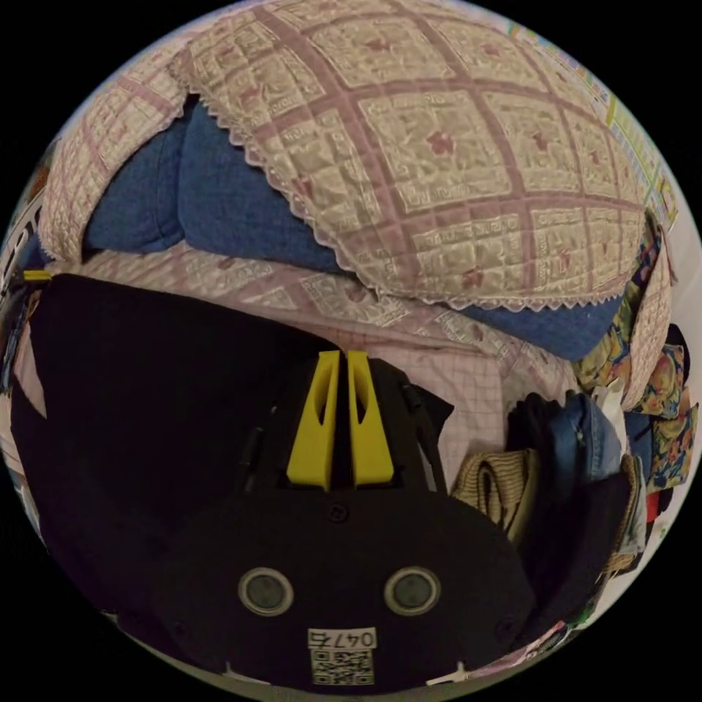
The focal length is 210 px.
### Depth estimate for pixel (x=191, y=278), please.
It's about 26.0 cm away.

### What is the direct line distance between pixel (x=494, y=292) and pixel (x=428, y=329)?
I'd say 11.3 cm.

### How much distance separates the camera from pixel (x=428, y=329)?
Pixel (x=428, y=329) sits about 30.5 cm away.

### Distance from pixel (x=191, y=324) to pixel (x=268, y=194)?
Close to 17.5 cm.

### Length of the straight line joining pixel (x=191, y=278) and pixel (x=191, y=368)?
Looks like 18.9 cm.

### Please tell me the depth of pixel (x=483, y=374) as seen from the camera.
That's 26.8 cm.

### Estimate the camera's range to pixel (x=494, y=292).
Roughly 23.1 cm from the viewpoint.

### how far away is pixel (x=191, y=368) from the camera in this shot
Approximately 17.3 cm.

